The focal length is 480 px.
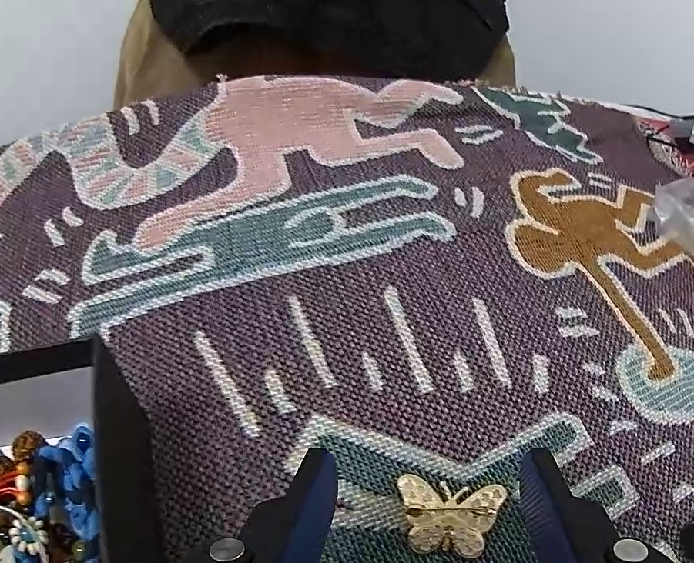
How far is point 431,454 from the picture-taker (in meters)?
0.181

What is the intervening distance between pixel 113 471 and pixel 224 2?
47.5 centimetres

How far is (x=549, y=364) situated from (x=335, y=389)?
106 millimetres

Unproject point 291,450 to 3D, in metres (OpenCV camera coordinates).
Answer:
(-0.023, 0.066, 0.179)

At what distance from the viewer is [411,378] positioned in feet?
0.676

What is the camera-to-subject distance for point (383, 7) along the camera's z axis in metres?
0.513

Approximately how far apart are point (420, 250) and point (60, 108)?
5.229 ft

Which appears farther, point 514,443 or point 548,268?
point 548,268

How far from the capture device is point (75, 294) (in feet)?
0.746

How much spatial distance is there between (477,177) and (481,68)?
30.8 cm

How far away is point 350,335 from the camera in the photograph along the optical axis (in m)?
0.221

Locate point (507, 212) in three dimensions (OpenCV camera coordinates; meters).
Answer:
(0.104, -0.047, 0.299)

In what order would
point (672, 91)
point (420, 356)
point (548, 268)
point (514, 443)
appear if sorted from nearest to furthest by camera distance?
point (514, 443), point (420, 356), point (548, 268), point (672, 91)

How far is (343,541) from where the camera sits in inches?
6.07

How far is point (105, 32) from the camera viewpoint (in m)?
1.222

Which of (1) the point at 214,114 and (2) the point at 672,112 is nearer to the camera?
(1) the point at 214,114

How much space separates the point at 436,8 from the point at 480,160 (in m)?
0.302

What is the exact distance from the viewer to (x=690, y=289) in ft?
0.878

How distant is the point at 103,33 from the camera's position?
4.007ft

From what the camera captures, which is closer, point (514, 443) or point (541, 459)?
point (541, 459)

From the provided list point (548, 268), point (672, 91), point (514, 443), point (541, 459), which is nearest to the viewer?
point (541, 459)

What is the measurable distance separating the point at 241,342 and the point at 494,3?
0.581m

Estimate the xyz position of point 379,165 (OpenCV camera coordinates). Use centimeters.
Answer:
(2.1, -8.1, 32.4)
